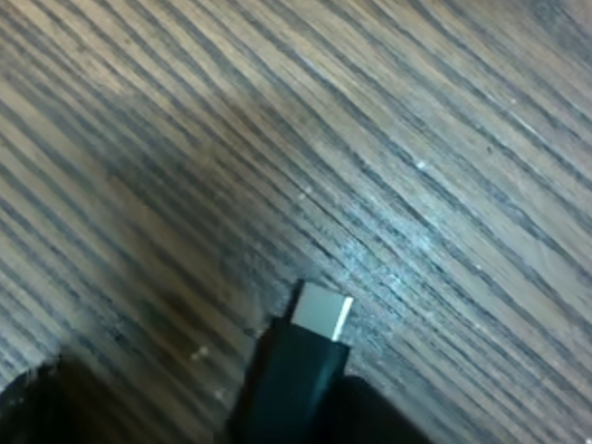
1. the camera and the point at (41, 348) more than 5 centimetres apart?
yes
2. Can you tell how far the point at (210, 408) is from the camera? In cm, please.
approximately 10.2 centimetres
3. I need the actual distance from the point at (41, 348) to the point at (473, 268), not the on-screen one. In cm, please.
approximately 7.2 centimetres
